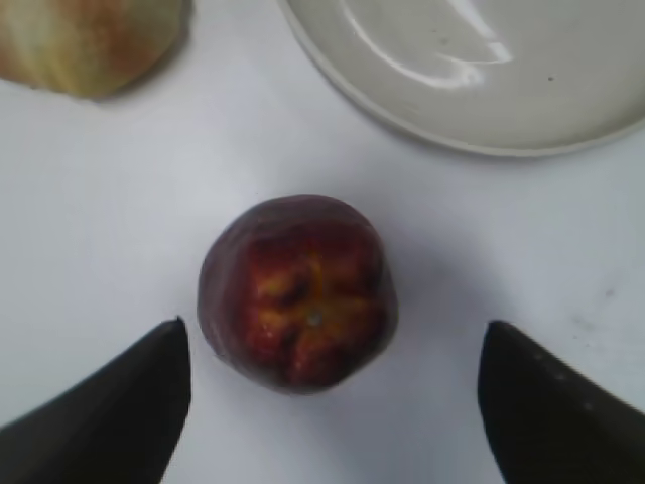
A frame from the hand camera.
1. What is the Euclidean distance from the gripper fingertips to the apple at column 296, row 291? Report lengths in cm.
Around 2.1 centimetres to the apple at column 296, row 291.
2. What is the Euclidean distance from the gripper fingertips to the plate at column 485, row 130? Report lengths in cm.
Around 12.4 centimetres to the plate at column 485, row 130.
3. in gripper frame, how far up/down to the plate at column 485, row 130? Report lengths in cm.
The gripper's vertical error to the plate at column 485, row 130, expressed in its own frame, is 3.7 centimetres up.
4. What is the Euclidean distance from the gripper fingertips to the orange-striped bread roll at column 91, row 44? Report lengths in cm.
Around 12.7 centimetres to the orange-striped bread roll at column 91, row 44.
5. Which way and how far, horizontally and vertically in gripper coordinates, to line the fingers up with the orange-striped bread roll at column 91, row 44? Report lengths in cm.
To center the orange-striped bread roll at column 91, row 44 on the tool axis, the gripper moves 7.8 centimetres left and 6.9 centimetres up.
